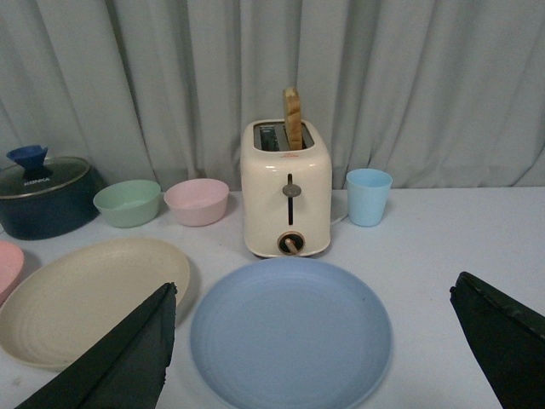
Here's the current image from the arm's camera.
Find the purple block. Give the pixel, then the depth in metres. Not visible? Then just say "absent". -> absent
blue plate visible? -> Yes.
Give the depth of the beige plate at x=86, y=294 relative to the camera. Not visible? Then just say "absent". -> Around 0.464 meters.
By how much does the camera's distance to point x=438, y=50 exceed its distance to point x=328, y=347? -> Roughly 0.177 meters.
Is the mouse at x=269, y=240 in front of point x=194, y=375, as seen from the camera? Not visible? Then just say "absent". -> absent
